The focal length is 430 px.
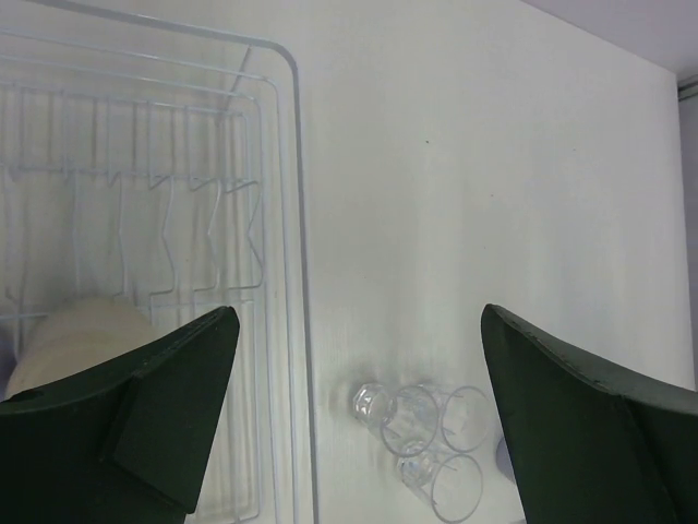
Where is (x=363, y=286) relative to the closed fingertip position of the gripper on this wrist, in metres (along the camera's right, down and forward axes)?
(0.009, 0.006, 0.305)

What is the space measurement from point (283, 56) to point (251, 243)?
0.194 metres

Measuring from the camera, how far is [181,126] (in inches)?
15.06

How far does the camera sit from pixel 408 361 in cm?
47.3

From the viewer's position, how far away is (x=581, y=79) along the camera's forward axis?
2.135 feet

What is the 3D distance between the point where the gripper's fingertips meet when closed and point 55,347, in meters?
0.160

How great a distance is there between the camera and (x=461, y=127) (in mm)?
533

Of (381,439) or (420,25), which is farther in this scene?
(420,25)

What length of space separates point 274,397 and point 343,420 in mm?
78

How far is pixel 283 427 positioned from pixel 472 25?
0.540 meters

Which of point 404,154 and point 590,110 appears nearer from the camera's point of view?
point 404,154

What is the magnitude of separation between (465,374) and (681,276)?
511 mm

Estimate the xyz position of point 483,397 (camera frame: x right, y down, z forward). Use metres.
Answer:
(0.157, 0.164, 0.517)

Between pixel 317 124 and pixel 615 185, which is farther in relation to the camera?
pixel 615 185

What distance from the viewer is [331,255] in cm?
44.0

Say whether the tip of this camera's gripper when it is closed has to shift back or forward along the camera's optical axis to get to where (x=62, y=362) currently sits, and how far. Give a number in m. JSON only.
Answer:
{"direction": "forward", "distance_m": 0.054}

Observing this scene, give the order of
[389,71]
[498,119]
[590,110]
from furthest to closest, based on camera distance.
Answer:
1. [590,110]
2. [498,119]
3. [389,71]

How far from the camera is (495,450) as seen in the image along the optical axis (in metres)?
0.519

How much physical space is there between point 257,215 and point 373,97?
193 millimetres

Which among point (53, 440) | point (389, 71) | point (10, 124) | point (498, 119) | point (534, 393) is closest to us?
point (53, 440)

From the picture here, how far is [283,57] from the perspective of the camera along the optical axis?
0.431m

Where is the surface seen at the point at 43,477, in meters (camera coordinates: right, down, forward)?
(-0.047, 0.032, 0.063)

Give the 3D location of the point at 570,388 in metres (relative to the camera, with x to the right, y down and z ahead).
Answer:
(0.043, 0.025, 0.084)

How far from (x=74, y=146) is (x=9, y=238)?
87 millimetres

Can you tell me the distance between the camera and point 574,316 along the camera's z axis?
60.1cm

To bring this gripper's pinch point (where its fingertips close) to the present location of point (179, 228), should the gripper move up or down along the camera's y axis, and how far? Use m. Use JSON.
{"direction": "up", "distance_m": 0.049}

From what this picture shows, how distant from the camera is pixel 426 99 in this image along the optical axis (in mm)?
511
